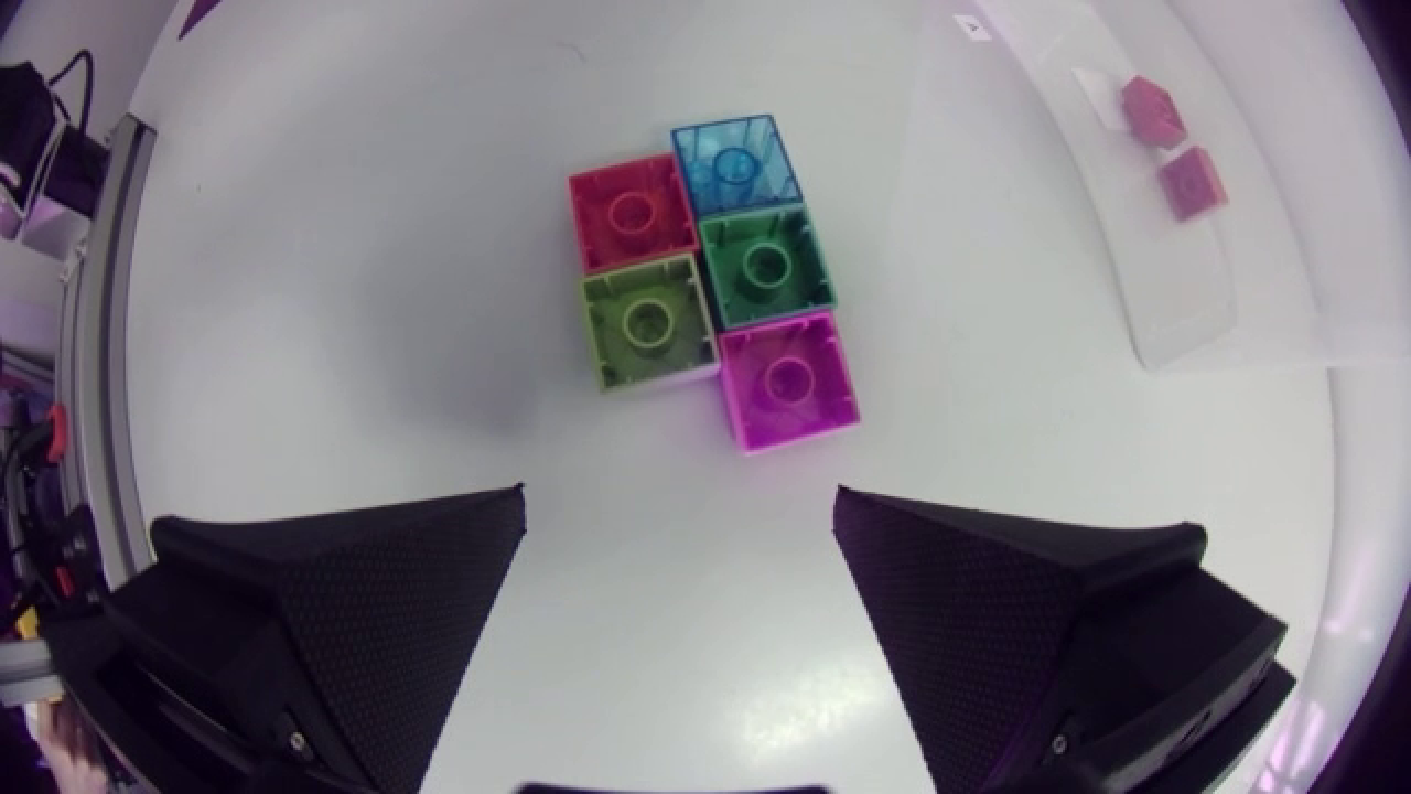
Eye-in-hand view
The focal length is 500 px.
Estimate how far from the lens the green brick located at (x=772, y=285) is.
13.1 cm
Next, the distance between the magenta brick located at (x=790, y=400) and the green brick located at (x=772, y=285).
3.1 cm
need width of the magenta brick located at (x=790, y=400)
3.3 cm
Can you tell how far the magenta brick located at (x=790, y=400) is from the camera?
12.9 cm
